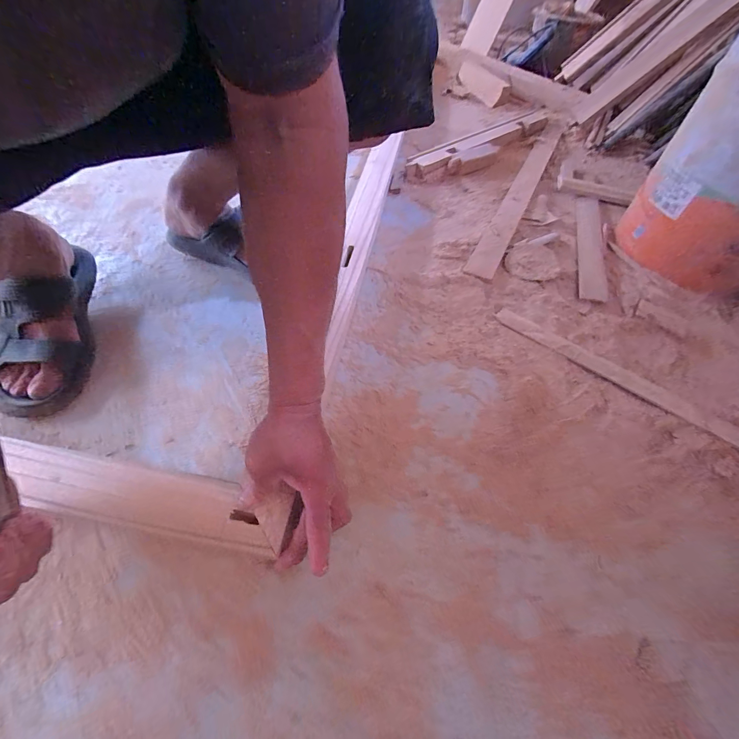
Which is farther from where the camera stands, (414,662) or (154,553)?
(154,553)

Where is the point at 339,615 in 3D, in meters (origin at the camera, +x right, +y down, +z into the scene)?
(-0.028, 0.233, 0.341)

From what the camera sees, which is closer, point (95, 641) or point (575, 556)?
point (95, 641)

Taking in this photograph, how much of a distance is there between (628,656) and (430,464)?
251mm

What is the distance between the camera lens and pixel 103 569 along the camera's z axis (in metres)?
0.35

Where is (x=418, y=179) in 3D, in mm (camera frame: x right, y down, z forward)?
(115, -449, 851)

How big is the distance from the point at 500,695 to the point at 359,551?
16.9 cm

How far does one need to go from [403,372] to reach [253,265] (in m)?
0.27

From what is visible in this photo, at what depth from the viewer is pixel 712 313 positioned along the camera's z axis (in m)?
0.66

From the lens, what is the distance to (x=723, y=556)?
1.360 feet

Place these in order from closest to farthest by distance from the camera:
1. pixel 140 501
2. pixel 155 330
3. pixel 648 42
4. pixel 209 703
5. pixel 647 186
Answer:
pixel 209 703 < pixel 140 501 < pixel 155 330 < pixel 647 186 < pixel 648 42

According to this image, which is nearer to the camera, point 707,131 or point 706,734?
point 706,734

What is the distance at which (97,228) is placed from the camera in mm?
673

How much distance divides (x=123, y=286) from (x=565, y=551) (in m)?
0.72

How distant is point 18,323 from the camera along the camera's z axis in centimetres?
44.0

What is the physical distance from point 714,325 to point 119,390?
3.160 ft

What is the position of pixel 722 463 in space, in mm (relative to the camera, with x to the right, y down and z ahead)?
(449, 120, 459)

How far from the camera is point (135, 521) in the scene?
0.34 metres

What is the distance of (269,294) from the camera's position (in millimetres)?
311

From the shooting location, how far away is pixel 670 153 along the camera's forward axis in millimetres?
664

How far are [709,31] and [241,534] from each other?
1593 millimetres

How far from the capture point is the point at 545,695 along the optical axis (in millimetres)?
318

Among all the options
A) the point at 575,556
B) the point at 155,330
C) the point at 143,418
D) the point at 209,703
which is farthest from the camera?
the point at 155,330
